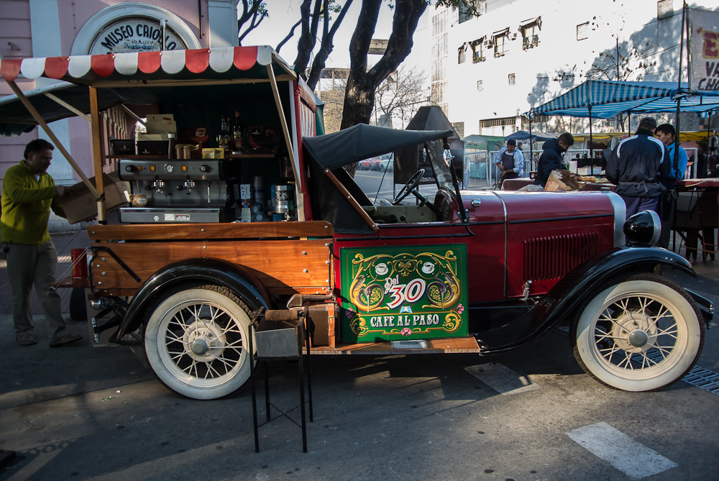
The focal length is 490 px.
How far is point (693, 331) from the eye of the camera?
338 centimetres

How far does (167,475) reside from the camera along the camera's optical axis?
8.76ft

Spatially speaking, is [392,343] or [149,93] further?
[149,93]

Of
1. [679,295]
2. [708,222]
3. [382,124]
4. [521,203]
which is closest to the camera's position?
[679,295]

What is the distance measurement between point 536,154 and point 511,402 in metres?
18.3

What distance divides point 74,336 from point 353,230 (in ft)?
10.3

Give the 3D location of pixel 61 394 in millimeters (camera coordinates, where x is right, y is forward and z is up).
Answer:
(-2268, 3740, -1171)

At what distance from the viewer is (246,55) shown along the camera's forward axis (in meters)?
3.11

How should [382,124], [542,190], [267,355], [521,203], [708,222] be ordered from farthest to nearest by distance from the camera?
[382,124], [708,222], [542,190], [521,203], [267,355]

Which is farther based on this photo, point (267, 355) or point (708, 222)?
point (708, 222)

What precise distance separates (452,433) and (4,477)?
254cm

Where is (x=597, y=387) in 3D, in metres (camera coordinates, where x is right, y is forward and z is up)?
(1.75, 3.60, -1.08)

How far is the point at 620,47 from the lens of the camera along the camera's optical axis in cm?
2481

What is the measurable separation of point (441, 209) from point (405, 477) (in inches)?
90.4

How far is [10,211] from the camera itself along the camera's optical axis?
14.8 ft

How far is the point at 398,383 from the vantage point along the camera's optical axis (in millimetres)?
3775

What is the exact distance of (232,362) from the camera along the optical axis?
12.1ft

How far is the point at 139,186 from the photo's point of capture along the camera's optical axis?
159 inches

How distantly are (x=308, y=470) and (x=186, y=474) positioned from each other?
663 mm

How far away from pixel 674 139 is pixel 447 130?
6106 mm

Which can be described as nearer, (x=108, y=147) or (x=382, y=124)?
(x=108, y=147)

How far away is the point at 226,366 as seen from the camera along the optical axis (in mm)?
3664

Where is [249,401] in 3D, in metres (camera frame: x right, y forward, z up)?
(-0.79, 3.52, -1.15)
